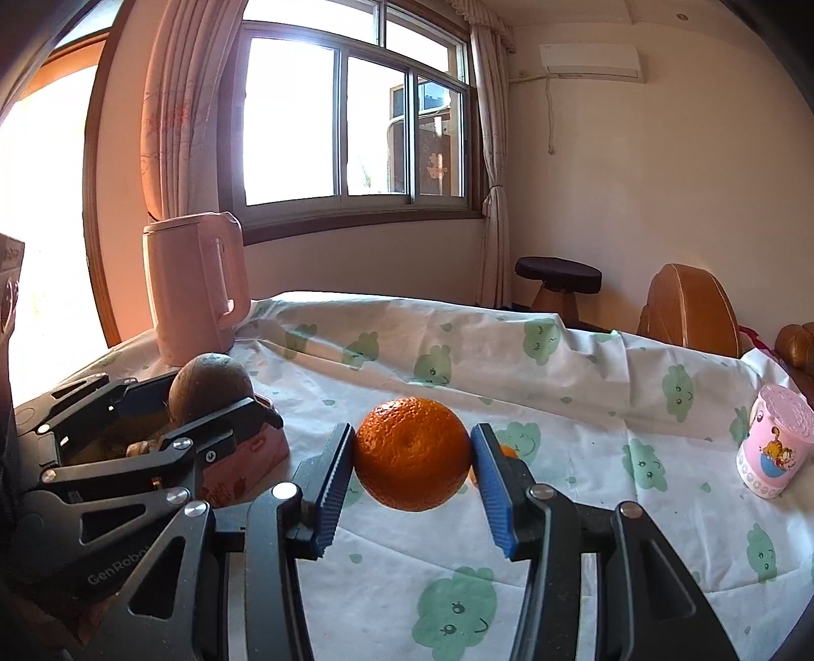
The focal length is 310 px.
> Which image direction, left or right, takes a centred tool toward the pink kettle?
1. left
2. right
1
> If someone blew on the pink kettle from the side facing away from the middle of the photo, which way would it drift in the image, right or left?
1. left
2. right
2
> For a loop over y counting down from height-1 in top-left-origin pixel coordinates, which is reached first, the large orange @ column 413, row 448 or the pink kettle?
1. the pink kettle
2. the large orange
2
